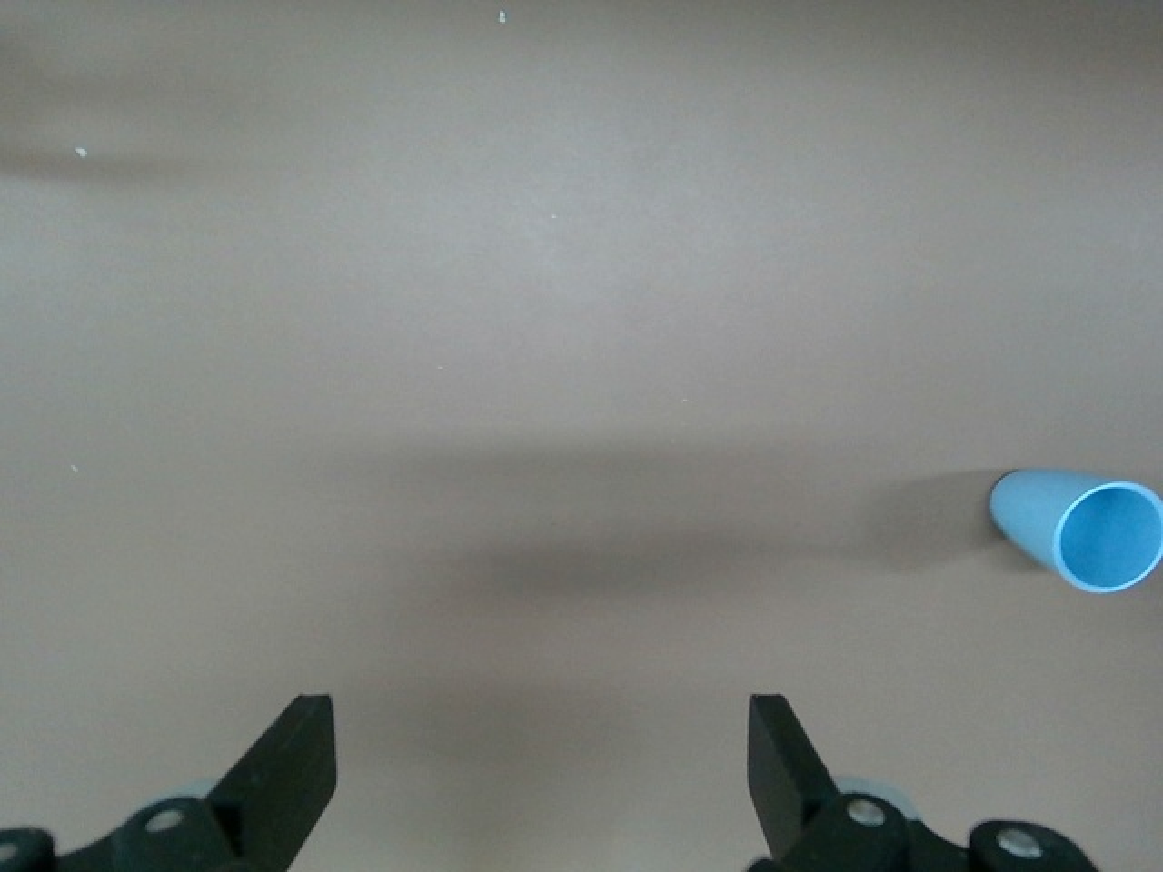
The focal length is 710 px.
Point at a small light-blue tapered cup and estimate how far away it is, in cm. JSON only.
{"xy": [1093, 527], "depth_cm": 54.2}
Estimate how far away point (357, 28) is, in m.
0.515
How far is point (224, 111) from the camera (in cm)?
52.5
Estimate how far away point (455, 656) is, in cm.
60.7
